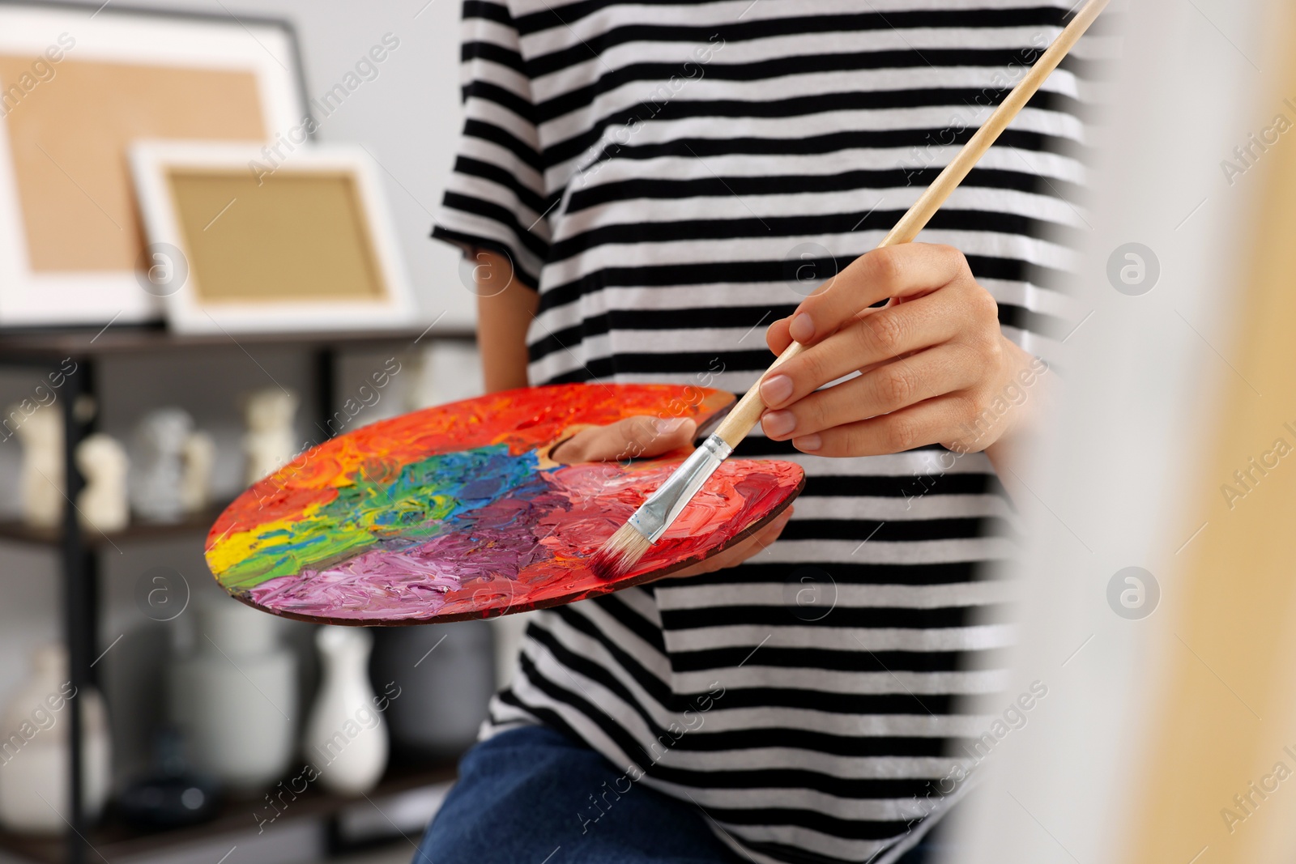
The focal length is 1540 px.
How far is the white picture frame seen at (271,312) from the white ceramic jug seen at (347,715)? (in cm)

43.7 cm

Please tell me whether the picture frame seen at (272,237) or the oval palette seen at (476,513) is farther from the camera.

the picture frame

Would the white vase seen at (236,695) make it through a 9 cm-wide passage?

no

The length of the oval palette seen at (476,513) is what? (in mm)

317 mm

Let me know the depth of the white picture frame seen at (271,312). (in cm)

160.6 cm

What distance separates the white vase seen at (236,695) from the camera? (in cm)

158.8 cm

